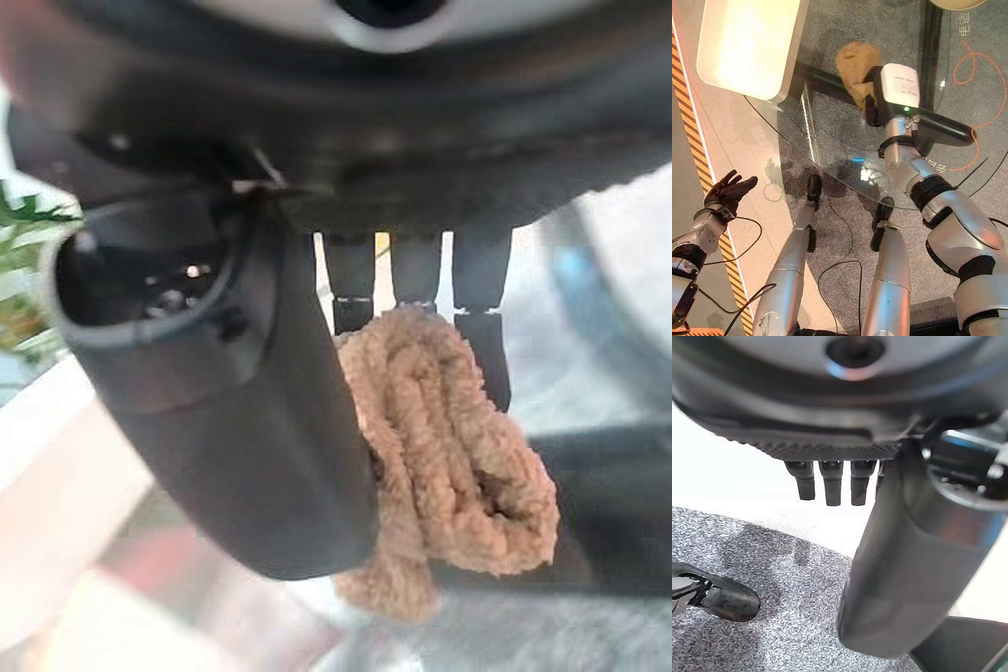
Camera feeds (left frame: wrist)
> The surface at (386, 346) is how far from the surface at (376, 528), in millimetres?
Just about 41 millimetres.
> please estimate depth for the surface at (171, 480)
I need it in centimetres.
6.8 centimetres or so.
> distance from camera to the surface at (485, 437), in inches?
I'd say 3.6 inches.
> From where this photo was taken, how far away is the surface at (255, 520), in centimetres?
Estimated at 7.2 centimetres.
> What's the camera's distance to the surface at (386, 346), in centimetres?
The camera is 10.1 centimetres from the surface at (386, 346).
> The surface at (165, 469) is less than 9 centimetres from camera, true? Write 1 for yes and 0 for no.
1
